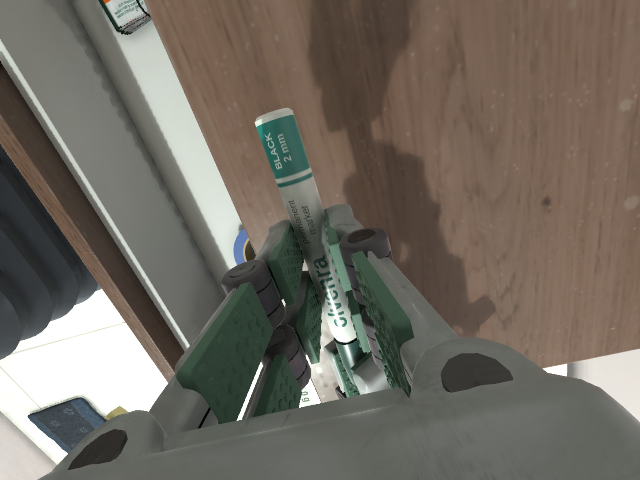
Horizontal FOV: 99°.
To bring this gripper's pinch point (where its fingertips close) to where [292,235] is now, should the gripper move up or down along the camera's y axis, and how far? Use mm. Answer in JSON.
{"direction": "up", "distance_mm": 18}

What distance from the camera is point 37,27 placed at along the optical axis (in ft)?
0.918

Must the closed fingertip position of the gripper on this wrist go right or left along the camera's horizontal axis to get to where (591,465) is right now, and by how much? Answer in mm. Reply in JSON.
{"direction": "right", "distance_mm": 21}

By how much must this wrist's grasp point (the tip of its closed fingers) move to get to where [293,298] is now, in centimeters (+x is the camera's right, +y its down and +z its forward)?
(-1.1, 0.6, -2.7)

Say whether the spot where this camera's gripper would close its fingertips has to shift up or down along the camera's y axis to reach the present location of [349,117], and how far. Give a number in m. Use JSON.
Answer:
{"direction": "up", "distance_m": 0.109}

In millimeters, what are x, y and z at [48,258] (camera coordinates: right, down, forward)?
(-396, 27, 398)

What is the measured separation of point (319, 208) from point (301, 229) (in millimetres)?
12

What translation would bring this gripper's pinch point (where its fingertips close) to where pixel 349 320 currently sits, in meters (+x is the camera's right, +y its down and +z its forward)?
(0.014, 0.026, 0.014)

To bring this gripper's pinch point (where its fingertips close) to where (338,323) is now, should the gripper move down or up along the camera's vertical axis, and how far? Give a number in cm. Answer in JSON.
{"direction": "down", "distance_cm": 2.8}

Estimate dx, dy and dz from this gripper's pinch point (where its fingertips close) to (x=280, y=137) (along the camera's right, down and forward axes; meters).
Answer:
(-0.017, -0.056, -0.020)

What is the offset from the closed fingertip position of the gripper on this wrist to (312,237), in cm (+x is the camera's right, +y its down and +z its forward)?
(-0.5, -1.7, -0.4)

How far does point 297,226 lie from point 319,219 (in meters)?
0.010

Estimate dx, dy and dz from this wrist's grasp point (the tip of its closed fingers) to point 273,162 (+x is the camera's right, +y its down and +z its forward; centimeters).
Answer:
(-2.1, -4.8, -1.4)

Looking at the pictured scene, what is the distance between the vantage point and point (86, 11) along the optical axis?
1.098 ft

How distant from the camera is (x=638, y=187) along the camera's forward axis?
0.225 meters

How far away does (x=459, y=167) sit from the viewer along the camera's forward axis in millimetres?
221

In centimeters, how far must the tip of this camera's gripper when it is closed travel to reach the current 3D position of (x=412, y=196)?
13.8

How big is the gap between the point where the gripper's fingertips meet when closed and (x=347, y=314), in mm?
29

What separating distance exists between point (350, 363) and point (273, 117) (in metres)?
0.131

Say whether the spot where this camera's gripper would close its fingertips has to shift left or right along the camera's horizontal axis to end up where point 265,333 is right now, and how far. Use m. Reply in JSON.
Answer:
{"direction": "left", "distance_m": 0.018}
